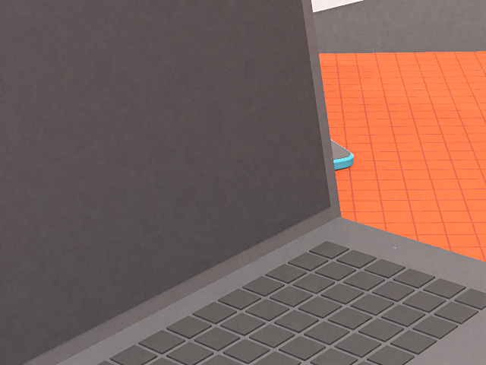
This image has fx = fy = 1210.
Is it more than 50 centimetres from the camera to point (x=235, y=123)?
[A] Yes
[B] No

A

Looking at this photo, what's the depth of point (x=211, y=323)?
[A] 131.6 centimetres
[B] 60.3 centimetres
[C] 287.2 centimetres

B

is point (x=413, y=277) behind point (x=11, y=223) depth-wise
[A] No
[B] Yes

B

